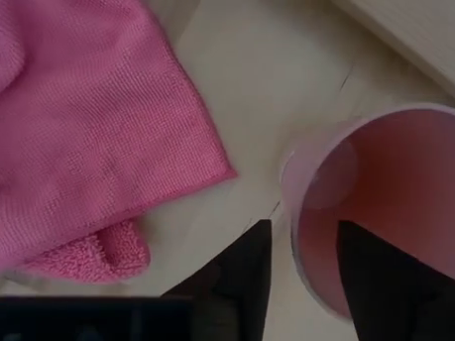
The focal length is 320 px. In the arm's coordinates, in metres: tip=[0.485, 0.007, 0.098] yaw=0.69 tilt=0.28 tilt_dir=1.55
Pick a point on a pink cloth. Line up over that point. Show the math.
Pink cloth: at (87, 139)
Where the gripper would land: (263, 189)
Offset right in the picture: about -0.100 m
Offset up in the picture: about 0.033 m
Picture right, in the arm's axes = (cos(yaw), sin(yaw)) = (cos(0.69), sin(0.69)) = (0.771, 0.637)
Picture up, in the arm's axes = (-sin(yaw), cos(yaw)) = (-0.637, 0.771)
Move = offset right * picture right + offset up * picture up = -0.100 * (0.771, 0.637) + 0.033 * (-0.637, 0.771) = (-0.098, -0.038) m
Goal = tip + move = (0.485, 0.007) + (-0.098, -0.038) = (0.387, -0.031) m
Length of the move = sqrt((-0.098)^2 + (-0.038)^2) = 0.105 m
Lined up before the move (within 0.02 m)? 0.105 >= 0.02, so no
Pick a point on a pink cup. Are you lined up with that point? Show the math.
Pink cup: at (404, 171)
Where the gripper would land: (263, 189)
Offset right in the picture: about 0.057 m
Offset up in the picture: about 0.018 m
Picture right, in the arm's axes = (cos(yaw), sin(yaw)) = (cos(0.69), sin(0.69)) = (0.771, 0.637)
Picture up, in the arm's axes = (-sin(yaw), cos(yaw)) = (-0.637, 0.771)
Move = offset right * picture right + offset up * picture up = 0.057 * (0.771, 0.637) + 0.018 * (-0.637, 0.771) = (0.032, 0.050) m
Goal = tip + move = (0.485, 0.007) + (0.032, 0.050) = (0.517, 0.057) m
Length of the move = sqrt(0.032^2 + 0.050^2) = 0.059 m
Lined up (within 0.02 m)? 0.059 >= 0.02, so no
